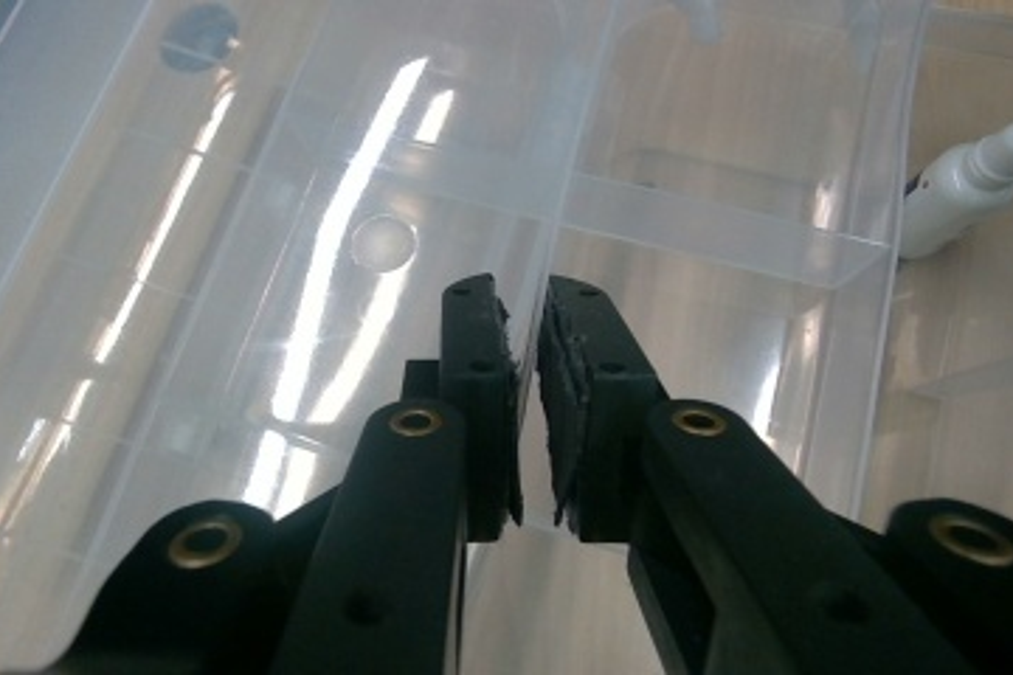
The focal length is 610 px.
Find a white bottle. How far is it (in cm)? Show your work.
Location: (983, 181)
Endpoints: (954, 148), (997, 210)
Size in pixels = sqrt((997 - 954)^2 + (210 - 148)^2) = 75 px
Actual size: about 2.9 cm
Distance = focal length * actual size / size in pixels = 610 * 2.9 / 75 = 23.6 cm
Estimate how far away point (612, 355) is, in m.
0.086
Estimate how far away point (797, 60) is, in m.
0.319
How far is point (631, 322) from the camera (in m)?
0.291
